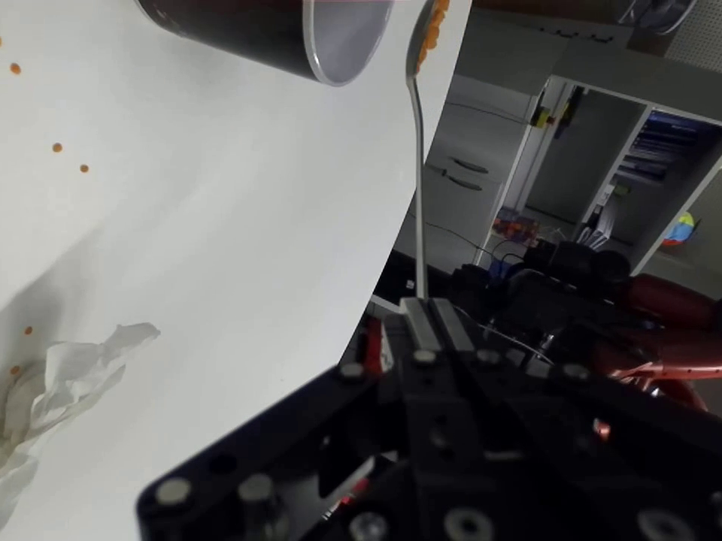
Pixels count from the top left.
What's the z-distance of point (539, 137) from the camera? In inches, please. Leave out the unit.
94.6

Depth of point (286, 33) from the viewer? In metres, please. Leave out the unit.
0.207

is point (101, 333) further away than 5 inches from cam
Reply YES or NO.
YES

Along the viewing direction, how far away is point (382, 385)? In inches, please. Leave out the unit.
4.9

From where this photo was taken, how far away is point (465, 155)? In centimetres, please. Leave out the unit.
237.2

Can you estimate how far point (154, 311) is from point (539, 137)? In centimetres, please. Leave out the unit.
234.9

